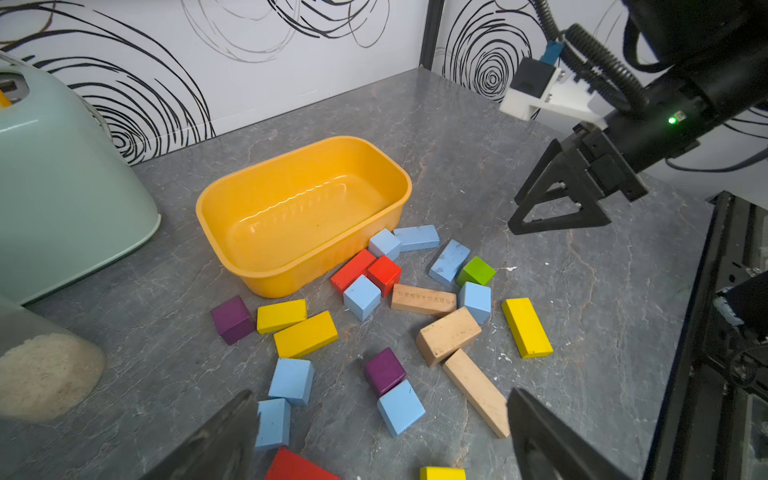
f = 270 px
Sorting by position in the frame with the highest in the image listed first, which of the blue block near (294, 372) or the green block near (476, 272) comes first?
the green block
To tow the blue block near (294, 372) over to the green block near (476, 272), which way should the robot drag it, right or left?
right
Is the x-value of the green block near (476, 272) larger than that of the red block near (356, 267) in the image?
yes
